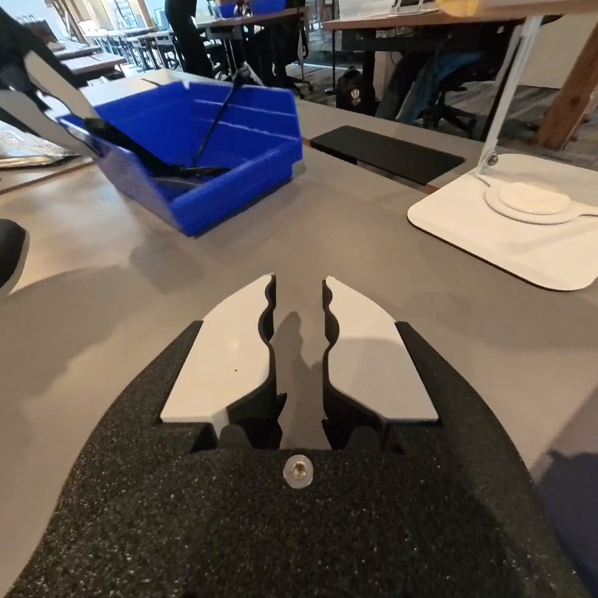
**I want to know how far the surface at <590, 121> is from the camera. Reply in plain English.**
The distance from the camera to the surface at <590, 121> is 76.5 inches.

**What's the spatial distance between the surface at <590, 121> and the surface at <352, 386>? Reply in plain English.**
The distance from the surface at <590, 121> to the surface at <352, 386> is 127.5 inches.

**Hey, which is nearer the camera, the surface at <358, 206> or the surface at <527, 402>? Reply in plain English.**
Between the surface at <358, 206> and the surface at <527, 402>, the one that comes first in depth is the surface at <527, 402>.

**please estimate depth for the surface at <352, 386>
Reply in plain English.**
Seen from the camera, the surface at <352, 386> lies at a depth of 2.7 inches.

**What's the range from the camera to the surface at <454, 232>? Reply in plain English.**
By my estimate, the surface at <454, 232> is 10.1 inches from the camera.

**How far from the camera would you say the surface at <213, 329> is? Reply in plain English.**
By my estimate, the surface at <213, 329> is 3.5 inches from the camera.

